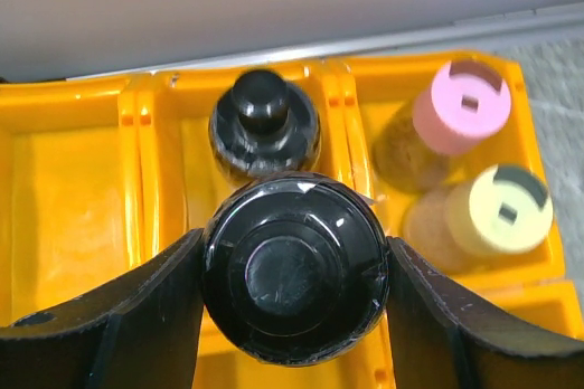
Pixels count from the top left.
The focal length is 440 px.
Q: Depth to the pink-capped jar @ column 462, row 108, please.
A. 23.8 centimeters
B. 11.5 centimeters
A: A
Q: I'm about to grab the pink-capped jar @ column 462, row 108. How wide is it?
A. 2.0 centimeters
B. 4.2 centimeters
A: B
